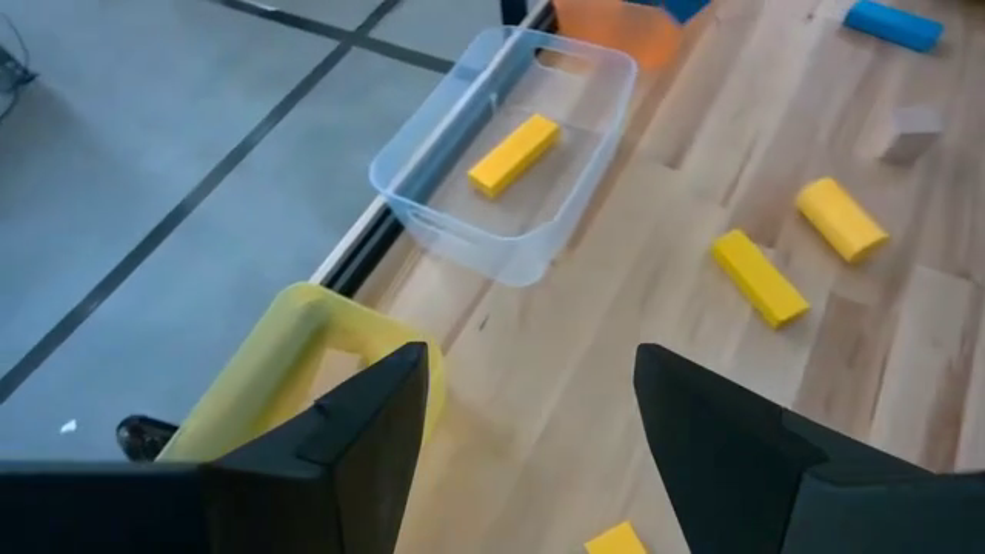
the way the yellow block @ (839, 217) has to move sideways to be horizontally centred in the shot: left.
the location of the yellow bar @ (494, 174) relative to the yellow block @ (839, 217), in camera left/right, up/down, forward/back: 24.8 cm left, 4.5 cm up and 7.2 cm forward
